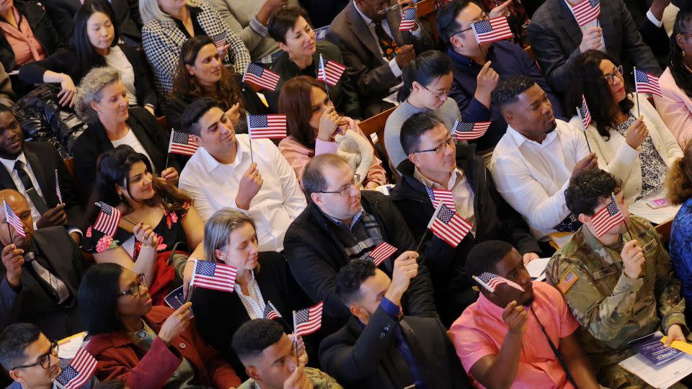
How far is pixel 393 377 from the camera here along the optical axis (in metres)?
6.31

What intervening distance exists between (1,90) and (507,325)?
5154 millimetres

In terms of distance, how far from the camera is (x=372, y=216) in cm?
782

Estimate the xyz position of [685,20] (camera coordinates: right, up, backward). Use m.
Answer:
(1.86, 0.96, -9.37)

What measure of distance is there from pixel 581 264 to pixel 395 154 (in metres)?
2.67

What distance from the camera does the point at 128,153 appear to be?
8.59 meters

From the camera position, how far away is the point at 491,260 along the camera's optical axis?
6379mm

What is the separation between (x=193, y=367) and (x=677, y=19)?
408 cm

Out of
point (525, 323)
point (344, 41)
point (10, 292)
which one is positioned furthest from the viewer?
point (344, 41)

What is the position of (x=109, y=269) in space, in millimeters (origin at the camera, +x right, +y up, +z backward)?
(-992, -316, -7149)

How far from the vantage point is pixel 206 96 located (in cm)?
992

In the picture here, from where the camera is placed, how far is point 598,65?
29.0ft

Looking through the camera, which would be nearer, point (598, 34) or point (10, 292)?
point (10, 292)

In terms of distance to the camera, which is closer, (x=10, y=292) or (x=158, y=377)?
(x=158, y=377)

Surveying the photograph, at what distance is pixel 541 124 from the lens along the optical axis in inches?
333

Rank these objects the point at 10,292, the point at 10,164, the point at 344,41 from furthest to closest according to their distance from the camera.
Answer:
the point at 344,41, the point at 10,164, the point at 10,292

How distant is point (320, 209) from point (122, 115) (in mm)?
2237

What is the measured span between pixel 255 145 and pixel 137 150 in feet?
2.94

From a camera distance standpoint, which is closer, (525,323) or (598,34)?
(525,323)

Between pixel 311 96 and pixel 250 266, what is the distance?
197 cm

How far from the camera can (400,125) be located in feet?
30.6

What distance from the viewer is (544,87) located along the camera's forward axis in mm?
10203

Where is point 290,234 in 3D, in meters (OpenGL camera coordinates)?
(-0.25, -0.18, -7.73)
